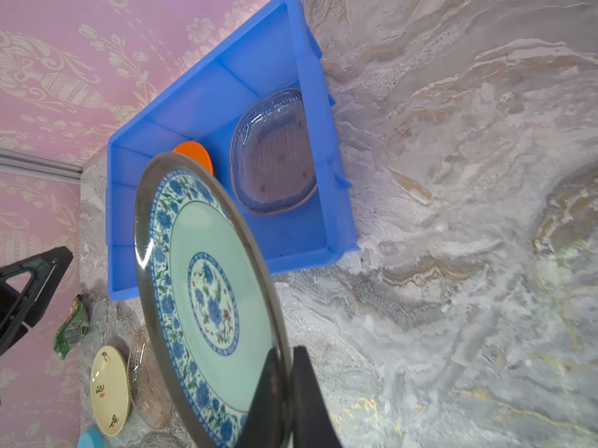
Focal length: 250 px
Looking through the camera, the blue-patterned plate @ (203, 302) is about 14.7 centimeters away.
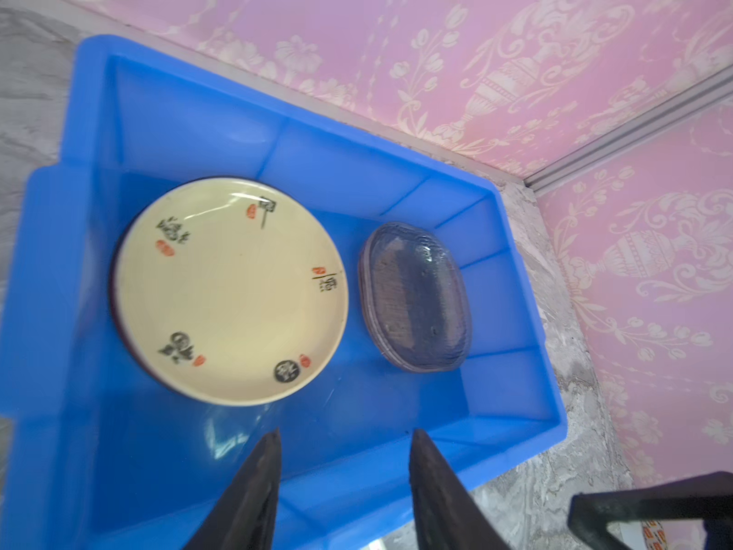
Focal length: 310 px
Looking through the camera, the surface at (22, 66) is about 19.7 centimeters away.
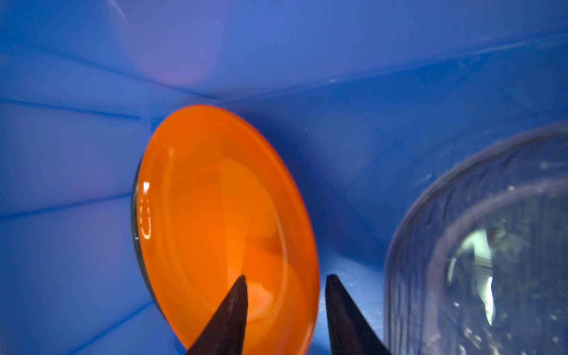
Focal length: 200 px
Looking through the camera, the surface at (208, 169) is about 13.2 centimeters away.
